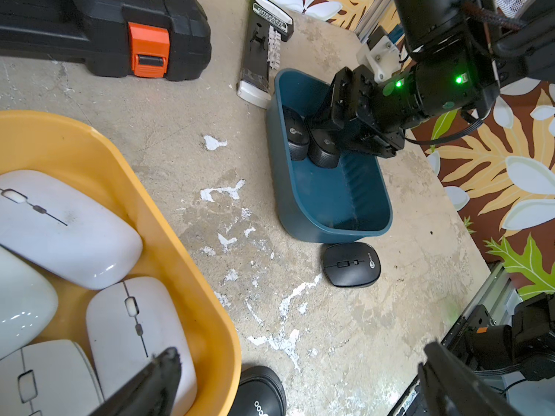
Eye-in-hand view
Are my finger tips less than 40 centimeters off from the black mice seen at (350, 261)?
Yes.

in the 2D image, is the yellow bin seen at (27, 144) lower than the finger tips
No.

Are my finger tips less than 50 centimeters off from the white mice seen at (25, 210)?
Yes.

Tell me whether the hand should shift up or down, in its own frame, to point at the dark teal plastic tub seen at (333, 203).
Down.

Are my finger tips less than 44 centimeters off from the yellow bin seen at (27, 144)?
Yes.

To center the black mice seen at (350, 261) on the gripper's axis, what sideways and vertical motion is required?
5.8 centimeters to the right, then 11.1 centimeters down.

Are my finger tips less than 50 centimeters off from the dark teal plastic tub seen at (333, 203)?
Yes.

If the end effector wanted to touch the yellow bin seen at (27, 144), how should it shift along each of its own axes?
20.9 centimeters to the left, then 5.0 centimeters up, then 12.8 centimeters forward.

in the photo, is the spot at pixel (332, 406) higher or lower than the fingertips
Lower.

